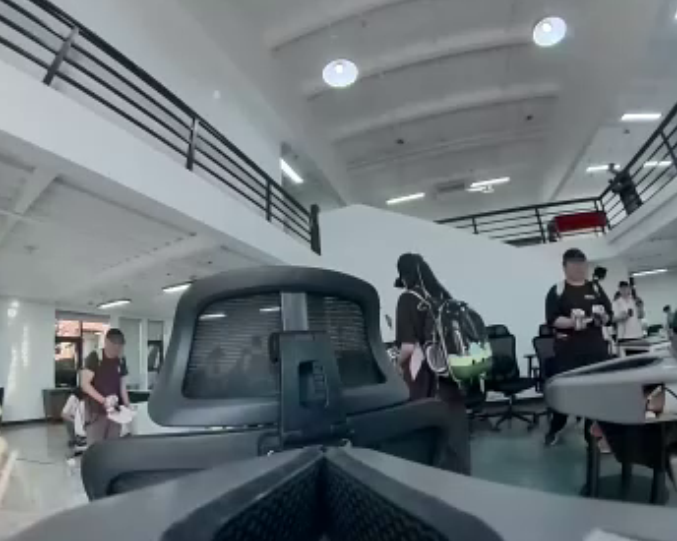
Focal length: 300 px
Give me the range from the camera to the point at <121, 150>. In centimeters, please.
Depth: 172.5 cm.

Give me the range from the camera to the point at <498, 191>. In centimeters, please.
860.0 cm or so.

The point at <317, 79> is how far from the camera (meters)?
Close to 5.009 m.

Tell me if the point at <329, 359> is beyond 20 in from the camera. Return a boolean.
False

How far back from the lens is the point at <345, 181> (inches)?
That's 285.4 in.

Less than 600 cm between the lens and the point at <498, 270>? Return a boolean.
True

